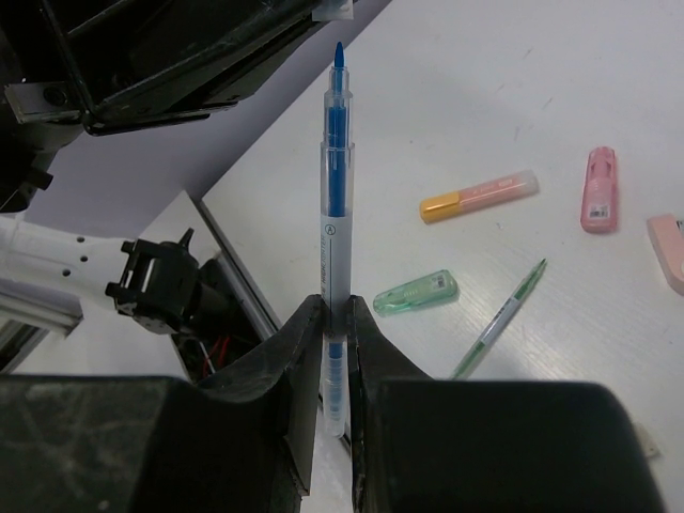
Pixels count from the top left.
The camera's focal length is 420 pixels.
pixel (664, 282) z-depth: 0.317 meters
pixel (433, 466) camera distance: 0.030 meters
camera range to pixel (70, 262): 0.393 meters
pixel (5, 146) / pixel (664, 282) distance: 0.436 meters
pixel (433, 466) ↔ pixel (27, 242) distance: 0.467 meters
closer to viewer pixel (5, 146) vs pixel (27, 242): pixel (5, 146)
